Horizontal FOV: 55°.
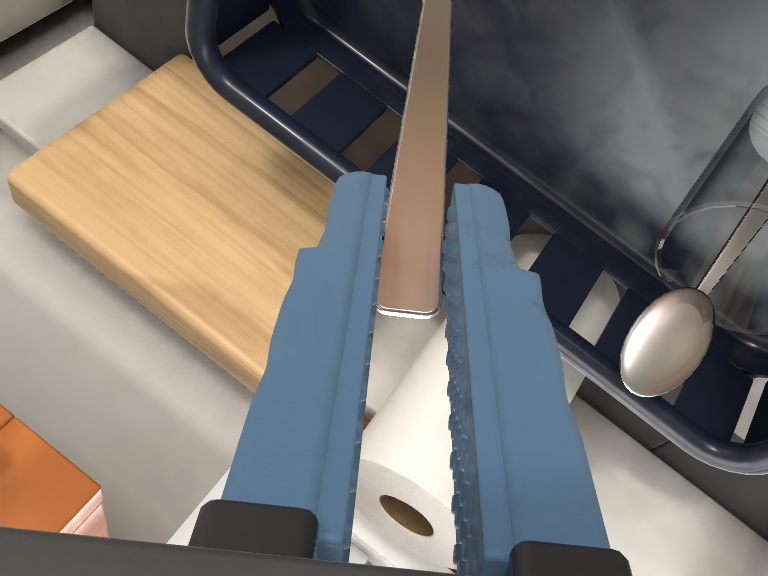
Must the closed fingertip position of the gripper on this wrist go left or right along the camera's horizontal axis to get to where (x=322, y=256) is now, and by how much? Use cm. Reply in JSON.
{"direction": "left", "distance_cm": 1.8}

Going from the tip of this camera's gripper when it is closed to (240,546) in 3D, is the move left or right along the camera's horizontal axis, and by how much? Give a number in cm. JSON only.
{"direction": "left", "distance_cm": 2.1}

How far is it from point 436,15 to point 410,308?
0.087 m

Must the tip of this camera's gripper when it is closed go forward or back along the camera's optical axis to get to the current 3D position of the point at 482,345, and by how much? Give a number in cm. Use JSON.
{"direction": "back", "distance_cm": 5.7}

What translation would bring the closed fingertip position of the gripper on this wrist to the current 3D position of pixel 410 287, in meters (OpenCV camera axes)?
(-0.001, 0.017, -0.003)

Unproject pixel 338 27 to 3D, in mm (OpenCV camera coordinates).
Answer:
(-32, -181, 510)

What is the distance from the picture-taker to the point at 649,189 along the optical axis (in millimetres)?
456

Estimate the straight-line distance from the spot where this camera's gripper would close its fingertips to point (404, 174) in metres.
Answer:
0.014

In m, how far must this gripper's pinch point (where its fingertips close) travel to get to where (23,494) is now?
0.163

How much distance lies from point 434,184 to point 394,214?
1.3 cm

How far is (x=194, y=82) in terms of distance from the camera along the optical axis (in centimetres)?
64.9

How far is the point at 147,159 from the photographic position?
23.55 inches

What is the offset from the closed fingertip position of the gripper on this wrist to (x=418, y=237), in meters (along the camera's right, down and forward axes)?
(0.001, 0.006, 0.002)

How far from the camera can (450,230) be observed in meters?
0.150

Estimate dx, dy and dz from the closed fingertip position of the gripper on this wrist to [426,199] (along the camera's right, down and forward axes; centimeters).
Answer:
(0.3, -0.4, 0.7)

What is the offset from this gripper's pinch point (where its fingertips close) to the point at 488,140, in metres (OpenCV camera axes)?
(0.064, -0.084, 0.335)

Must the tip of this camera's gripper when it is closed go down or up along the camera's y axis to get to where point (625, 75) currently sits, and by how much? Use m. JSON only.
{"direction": "up", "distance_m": 0.103}

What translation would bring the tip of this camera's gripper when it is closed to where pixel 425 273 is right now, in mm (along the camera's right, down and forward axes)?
(2, 14, -1)

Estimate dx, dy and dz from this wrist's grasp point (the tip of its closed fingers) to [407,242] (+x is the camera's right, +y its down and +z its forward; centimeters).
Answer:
(-0.2, 0.7, 0.2)
